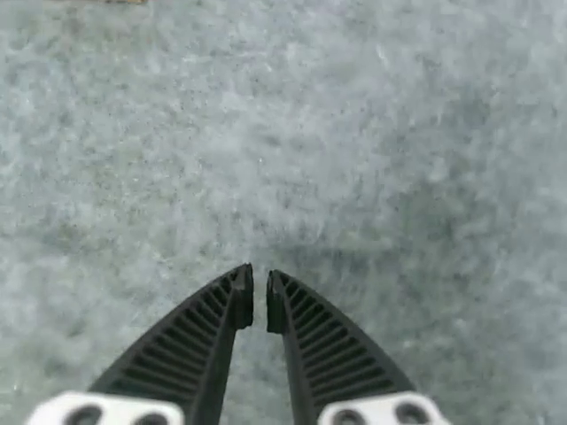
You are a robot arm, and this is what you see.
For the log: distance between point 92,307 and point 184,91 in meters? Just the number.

0.093

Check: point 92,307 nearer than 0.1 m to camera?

No.

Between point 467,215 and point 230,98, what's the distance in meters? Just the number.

0.106

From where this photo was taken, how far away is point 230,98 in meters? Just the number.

0.167

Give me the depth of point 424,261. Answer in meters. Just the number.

0.150

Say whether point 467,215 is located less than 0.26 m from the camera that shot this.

Yes.

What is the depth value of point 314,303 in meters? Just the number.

0.114

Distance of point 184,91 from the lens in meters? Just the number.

0.168

